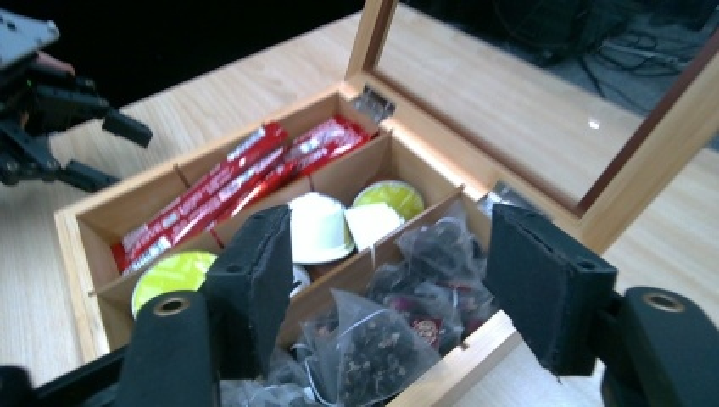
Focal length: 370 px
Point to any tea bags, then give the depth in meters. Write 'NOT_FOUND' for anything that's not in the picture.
(424, 289), 0.21 m

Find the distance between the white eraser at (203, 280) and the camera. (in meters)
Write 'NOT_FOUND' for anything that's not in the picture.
NOT_FOUND

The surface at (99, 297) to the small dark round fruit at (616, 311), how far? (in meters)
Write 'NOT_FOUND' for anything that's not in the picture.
NOT_FOUND

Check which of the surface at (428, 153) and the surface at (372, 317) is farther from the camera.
surface at (428, 153)

